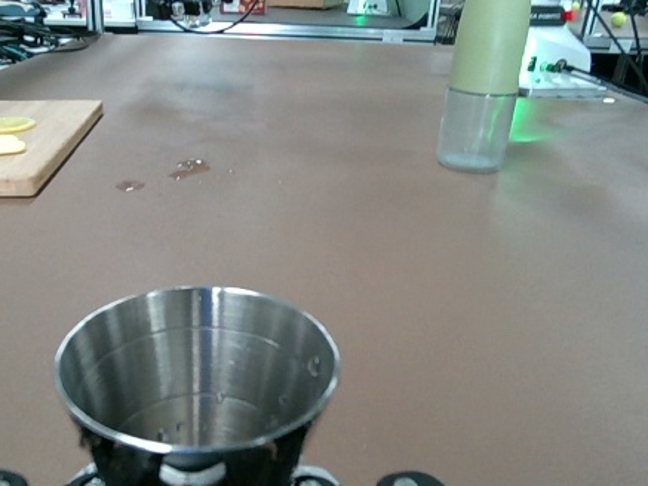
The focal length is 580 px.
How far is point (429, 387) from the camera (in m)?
0.292
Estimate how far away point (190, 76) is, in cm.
111.4
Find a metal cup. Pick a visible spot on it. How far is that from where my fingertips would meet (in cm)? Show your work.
Where the fingertips would meet: pixel (209, 442), depth ≈ 16.4 cm
Metal cup: pixel (192, 388), depth ≈ 13.0 cm
Forward = object depth - fingertip depth = 13.0 - 16.4 = -3.4 cm
Right of the fingertips ≈ -0.2 cm
Down from the fingertips ≈ -2.5 cm
Distance = sqrt(forward^2 + right^2 + down^2) = sqrt((-3.4)^2 + (-0.2)^2 + (-2.5)^2) = 4.2 cm
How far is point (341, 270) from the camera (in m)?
0.405
